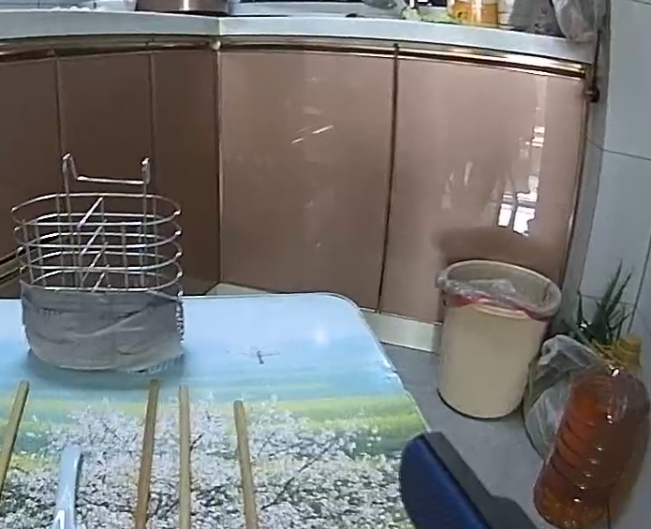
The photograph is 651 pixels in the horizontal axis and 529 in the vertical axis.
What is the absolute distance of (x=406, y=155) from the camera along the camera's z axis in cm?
131.1

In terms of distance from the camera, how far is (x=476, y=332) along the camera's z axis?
1142 mm

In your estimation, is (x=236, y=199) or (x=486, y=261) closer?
(x=486, y=261)

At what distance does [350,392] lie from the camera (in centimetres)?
48.0

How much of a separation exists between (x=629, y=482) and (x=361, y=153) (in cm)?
91.4

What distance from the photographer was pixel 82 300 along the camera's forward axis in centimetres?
43.7

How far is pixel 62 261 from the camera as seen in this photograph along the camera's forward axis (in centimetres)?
46.0

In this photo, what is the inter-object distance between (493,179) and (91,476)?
3.686ft

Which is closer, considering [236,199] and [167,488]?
[167,488]

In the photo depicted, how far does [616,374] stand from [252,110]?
39.74 inches

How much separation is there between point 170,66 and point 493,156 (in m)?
0.737

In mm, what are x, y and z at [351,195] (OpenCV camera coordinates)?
(65, -165, 1380)

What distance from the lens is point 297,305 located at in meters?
0.621

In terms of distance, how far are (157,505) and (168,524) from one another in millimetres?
18

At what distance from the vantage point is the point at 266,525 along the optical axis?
0.331 m

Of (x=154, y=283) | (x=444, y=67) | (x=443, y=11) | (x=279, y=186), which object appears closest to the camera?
(x=154, y=283)

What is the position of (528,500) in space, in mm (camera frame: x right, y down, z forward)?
(406, 430, 979)

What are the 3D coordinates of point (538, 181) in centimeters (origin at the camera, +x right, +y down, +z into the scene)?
(49.3, -18.4, 124.2)

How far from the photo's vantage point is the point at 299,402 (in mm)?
462

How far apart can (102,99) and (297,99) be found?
0.523 metres

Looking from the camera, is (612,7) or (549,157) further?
(549,157)

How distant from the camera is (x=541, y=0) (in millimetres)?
1509

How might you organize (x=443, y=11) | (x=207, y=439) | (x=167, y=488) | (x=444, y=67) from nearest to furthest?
(x=167, y=488)
(x=207, y=439)
(x=444, y=67)
(x=443, y=11)
